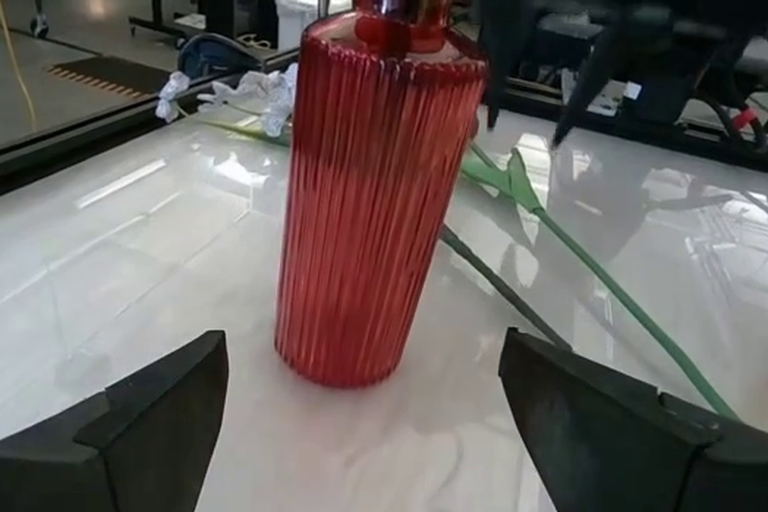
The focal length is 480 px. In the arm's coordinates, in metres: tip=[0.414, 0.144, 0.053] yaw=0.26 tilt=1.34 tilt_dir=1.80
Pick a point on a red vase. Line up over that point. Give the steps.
Red vase: pixel (390, 71)
Where the gripper would land: (333, 497)
Gap right in the picture: about -0.001 m
Gap up in the picture: about 0.039 m
Picture right, in the arm's axes = (cos(yaw), sin(yaw)) = (cos(0.26), sin(0.26)) = (0.966, 0.257)
Picture up, in the arm's axes = (-sin(yaw), cos(yaw)) = (-0.257, 0.966)
Move = gap right * picture right + gap up * picture up = -0.001 * (0.966, 0.257) + 0.039 * (-0.257, 0.966) = (-0.011, 0.037) m
Target = tip + move = (0.414, 0.144) + (-0.011, 0.037) = (0.403, 0.181) m
Distance to move = sqrt((-0.011)^2 + 0.037^2) = 0.039 m
Lined up already (within 0.02 m)? 0.039 >= 0.02, so no
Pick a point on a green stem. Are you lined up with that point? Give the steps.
Green stem: pixel (651, 327)
Where the gripper would land: (333, 497)
Gap right in the picture: about 0.152 m
Gap up in the picture: about 0.090 m
Picture right, in the arm's axes = (cos(yaw), sin(yaw)) = (cos(0.26), sin(0.26)) = (0.966, 0.257)
Picture up, in the arm's axes = (-sin(yaw), cos(yaw)) = (-0.257, 0.966)
Move = gap right * picture right + gap up * picture up = 0.152 * (0.966, 0.257) + 0.090 * (-0.257, 0.966) = (0.124, 0.126) m
Target = tip + move = (0.414, 0.144) + (0.124, 0.126) = (0.538, 0.270) m
Distance to move = sqrt(0.124^2 + 0.126^2) = 0.177 m
Lined up (within 0.02 m)? 0.177 >= 0.02, so no
